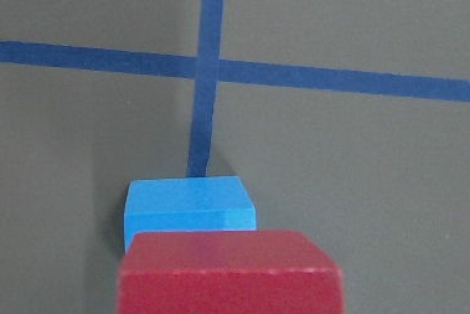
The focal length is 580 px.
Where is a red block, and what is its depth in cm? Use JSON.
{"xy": [239, 303], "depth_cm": 13.1}
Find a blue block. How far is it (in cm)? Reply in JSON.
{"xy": [215, 202], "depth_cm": 22.5}
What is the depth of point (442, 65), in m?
0.265
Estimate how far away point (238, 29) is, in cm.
26.0
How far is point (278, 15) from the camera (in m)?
0.260
